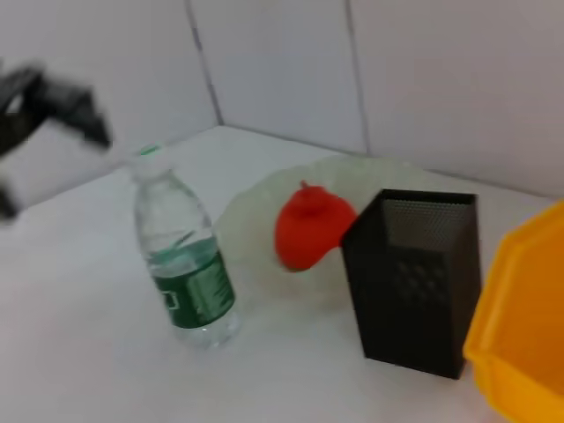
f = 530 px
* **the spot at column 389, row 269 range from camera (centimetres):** 35
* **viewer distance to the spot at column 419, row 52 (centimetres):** 59
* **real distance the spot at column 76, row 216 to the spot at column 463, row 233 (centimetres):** 62
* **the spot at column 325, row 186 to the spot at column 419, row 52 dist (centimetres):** 18
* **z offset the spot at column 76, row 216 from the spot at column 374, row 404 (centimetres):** 42
